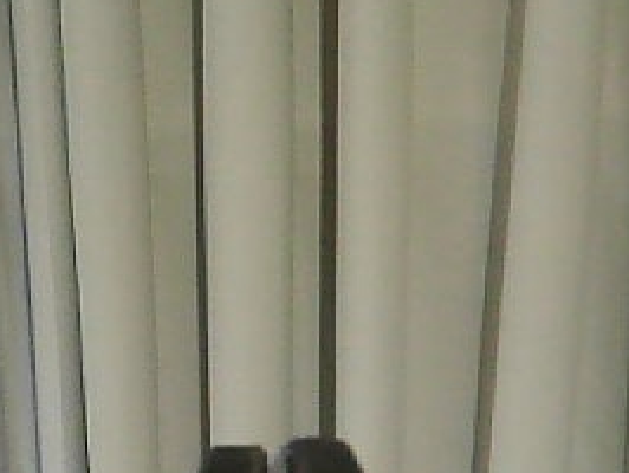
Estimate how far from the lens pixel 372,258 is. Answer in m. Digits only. 0.977
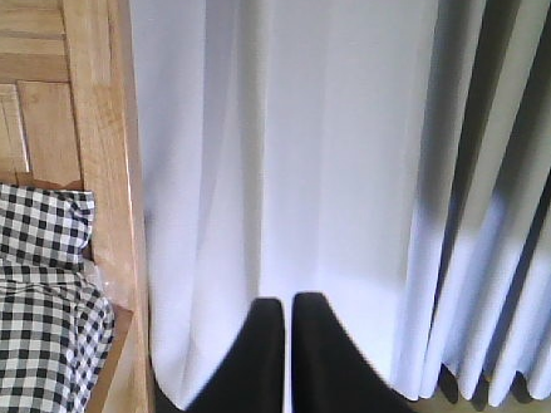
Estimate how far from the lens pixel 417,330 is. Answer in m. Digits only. 1.170
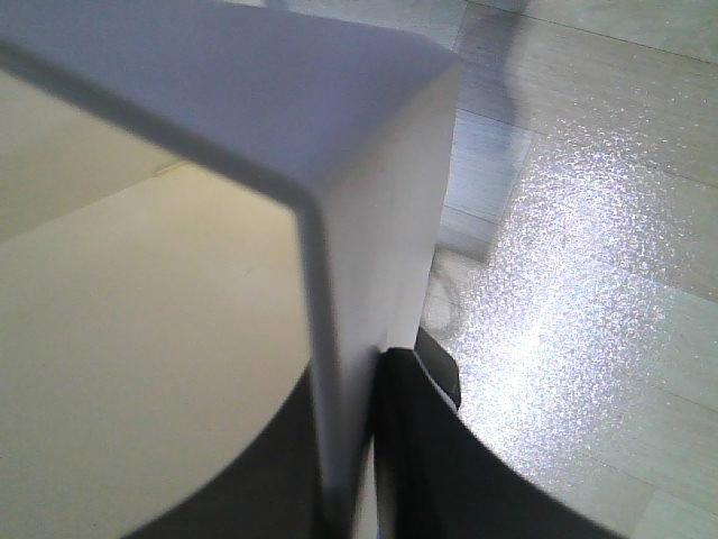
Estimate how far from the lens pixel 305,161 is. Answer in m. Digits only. 0.068
